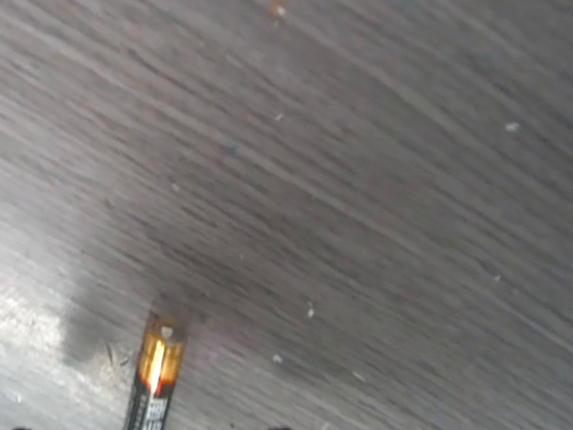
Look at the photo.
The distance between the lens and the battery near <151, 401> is 99mm.
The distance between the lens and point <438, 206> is 114mm.
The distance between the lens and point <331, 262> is 111mm.
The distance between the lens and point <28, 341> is 98mm.
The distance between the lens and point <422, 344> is 124mm.
